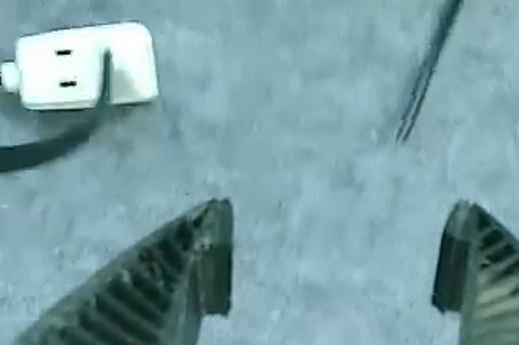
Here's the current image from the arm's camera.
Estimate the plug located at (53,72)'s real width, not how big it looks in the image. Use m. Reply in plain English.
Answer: The span of the plug located at (53,72) from edge to edge is 0.030 m.
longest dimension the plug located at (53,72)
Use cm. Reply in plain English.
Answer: Along its longest axis, the plug located at (53,72) measures 5.7 cm.
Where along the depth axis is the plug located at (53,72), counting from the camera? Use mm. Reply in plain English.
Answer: From the lens, the plug located at (53,72) is about 262 mm away.
